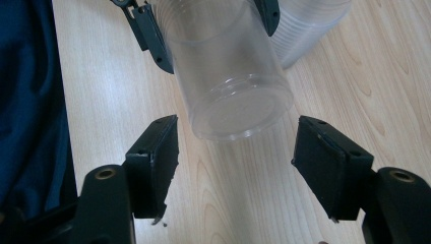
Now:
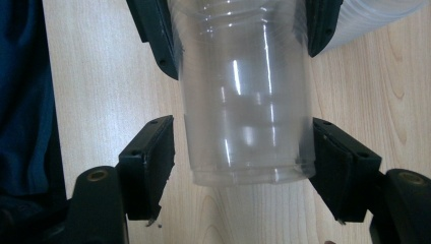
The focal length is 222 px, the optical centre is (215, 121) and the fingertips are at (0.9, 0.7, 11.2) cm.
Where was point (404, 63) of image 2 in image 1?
[364, 66]
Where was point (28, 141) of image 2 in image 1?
[46, 177]
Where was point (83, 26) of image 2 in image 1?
[91, 72]
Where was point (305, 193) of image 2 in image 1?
[301, 192]
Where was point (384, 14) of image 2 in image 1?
[324, 25]
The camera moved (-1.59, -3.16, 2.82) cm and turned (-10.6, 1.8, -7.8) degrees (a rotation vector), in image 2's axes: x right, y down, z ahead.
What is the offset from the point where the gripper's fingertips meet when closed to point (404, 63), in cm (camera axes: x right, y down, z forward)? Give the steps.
In image 1: (364, 66)
Lens distortion: small
Corrected for the turn = (364, 66) rotated by (10.6, -1.8, 7.8) degrees = (371, 43)
Shift in x = 371 - 404 = -33 px
Pixels from centre = 371 - 215 = 156 px
Depth = (focal length × move right - pixels from centre × move ahead) / shift = (222 × (-1.59) - 156 × 2.82) / (-33) = (-352.98 - 439.92) / (-33) = -792.9 / (-33) = 24.0 cm
Right of the camera ≈ 20.7 cm
Down from the camera ≈ -6.4 cm
Offset = (right, down, depth) - fingertips = (20.7, -6.4, 24.0) - (0.9, 0.7, 11.2) = (19.8, -7.1, 12.8) cm
If I closed now, would that point be between the fingertips? no
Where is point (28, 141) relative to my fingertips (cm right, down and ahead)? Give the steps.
In image 1: (46, 177)
Lens distortion: small
Corrected for the turn = (46, 177) rotated by (10.6, -1.8, 7.8) degrees = (35, 112)
Shift in y = 112 - 141 = -29 px
Pixels from centre = 112 - 121 = -9 px
Depth = (focal length × move down - pixels from centre × move ahead) / shift = (222 × (-3.16) - (-9) × 2.82) / (-29) = (-701.52 - (-25.38)) / (-29) = -676.14 / (-29) = 23.3 cm
Right of the camera ≈ -19.8 cm
Down from the camera ≈ 2.1 cm
Offset = (right, down, depth) - fingertips = (-19.8, 2.1, 23.3) - (0.9, 0.7, 11.2) = (-20.7, 1.4, 12.1) cm
If I closed now, would that point be between the fingertips? no
